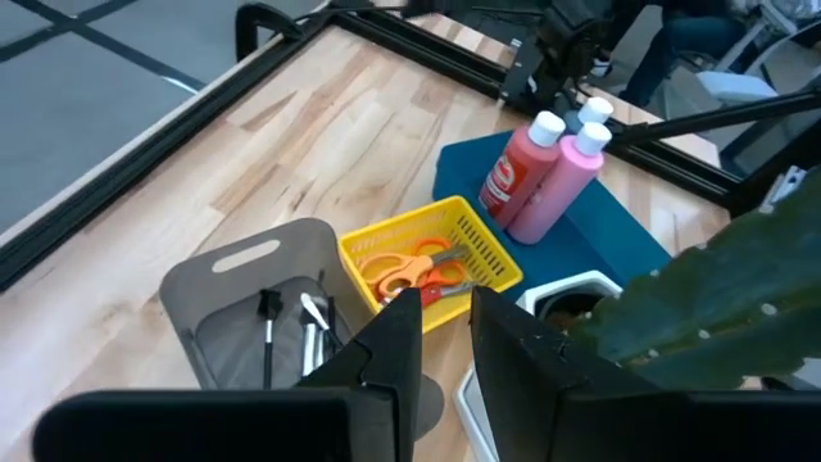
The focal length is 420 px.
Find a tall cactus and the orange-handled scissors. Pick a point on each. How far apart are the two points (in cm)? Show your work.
Tall cactus: at (711, 322), depth ≈ 18.8 cm
Orange-handled scissors: at (406, 270), depth ≈ 41.9 cm
Offset in the image plane ≈ 14.4 cm
Depth offset = 41.9 − 18.8 = 23.1 cm
Distance = √(offset in the image plane² + depth offset²) = √(14.4² + 23.1²) = 27.2 cm
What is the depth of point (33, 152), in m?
1.396
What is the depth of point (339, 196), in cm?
48.3
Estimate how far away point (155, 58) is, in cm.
180.3
